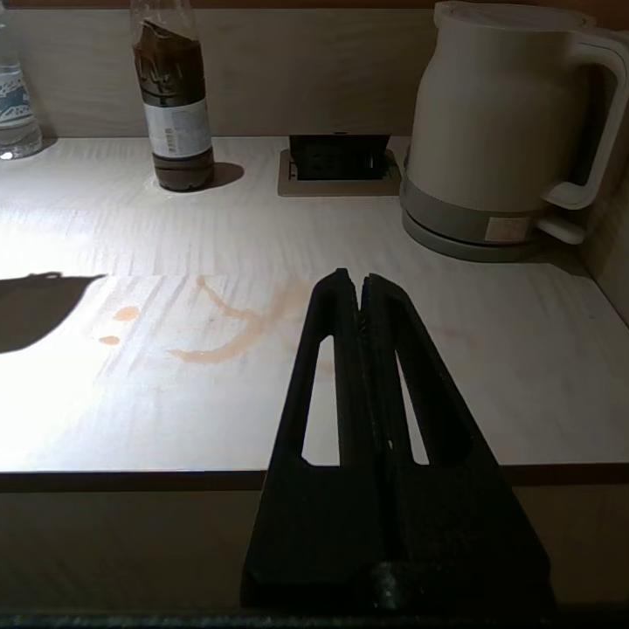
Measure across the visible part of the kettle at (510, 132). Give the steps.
Actual span ≈ 16.9 cm
Endpoints: (415, 114), (626, 156)
Span in the image = √((626 − 415)² + (156 − 114)²) = 215 px
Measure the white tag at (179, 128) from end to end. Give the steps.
Actual span ≈ 6.0 cm
Endpoints: (148, 133), (208, 125)
Span in the image = √((208 − 148)² + (133 − 125)²) = 61 px
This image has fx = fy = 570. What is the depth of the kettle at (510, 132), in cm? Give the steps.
Distance = focal length × actual span / span in the image = 570 × 16.9 / 215 = 44.8 cm
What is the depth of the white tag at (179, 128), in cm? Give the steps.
Distance = focal length × actual span / span in the image = 570 × 6.0 / 61 = 56.1 cm
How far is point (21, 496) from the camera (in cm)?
33.8
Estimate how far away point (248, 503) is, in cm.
34.6
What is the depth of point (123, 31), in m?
0.651
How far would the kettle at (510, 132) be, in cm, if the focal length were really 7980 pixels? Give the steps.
Distance = focal length × actual span / span in the image = 7980 × 16.9 / 215 = 627.3 cm
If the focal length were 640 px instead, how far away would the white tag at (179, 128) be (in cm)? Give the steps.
Distance = focal length × actual span / span in the image = 640 × 6.0 / 61 = 63.0 cm
